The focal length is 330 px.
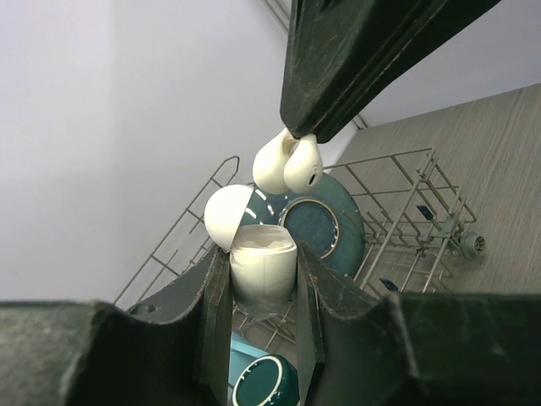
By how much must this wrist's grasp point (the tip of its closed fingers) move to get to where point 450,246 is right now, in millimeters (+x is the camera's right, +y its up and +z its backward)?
(220, -32, -250)

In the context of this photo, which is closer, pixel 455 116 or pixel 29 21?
pixel 29 21

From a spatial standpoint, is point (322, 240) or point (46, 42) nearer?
point (322, 240)

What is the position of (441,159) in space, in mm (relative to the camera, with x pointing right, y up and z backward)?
(316, 84, -612)

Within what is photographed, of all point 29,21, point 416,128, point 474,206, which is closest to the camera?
point 474,206

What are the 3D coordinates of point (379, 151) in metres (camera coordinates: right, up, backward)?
(0.255, 0.125, -0.785)

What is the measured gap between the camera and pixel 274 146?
0.368 feet

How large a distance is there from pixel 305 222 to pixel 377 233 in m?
0.163

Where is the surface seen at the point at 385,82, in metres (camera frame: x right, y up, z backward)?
(0.034, 0.037, -0.099)

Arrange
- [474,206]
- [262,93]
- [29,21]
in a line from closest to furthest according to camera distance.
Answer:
[474,206]
[29,21]
[262,93]

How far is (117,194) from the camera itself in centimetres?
65.1

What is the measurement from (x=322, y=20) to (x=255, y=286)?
0.086 metres

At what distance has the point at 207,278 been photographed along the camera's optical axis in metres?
0.095

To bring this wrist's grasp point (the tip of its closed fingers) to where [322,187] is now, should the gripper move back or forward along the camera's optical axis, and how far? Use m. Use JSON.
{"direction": "forward", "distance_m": 0.368}

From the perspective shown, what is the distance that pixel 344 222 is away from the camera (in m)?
0.507

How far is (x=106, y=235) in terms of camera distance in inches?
25.19

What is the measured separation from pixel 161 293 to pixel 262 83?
806 millimetres

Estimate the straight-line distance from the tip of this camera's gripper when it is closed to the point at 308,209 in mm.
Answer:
351

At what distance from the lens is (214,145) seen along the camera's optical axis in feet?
2.482

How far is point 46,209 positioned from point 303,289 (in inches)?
25.24

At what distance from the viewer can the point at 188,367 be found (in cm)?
6.1

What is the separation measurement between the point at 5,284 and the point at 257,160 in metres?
0.647

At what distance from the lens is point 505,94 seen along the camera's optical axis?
61.7 cm

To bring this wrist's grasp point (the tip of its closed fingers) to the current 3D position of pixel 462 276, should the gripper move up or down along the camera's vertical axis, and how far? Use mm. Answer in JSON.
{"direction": "down", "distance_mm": 74}

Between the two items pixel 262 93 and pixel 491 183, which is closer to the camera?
pixel 491 183

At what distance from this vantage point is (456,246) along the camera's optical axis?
39.7 cm

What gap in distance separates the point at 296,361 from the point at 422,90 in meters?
0.655
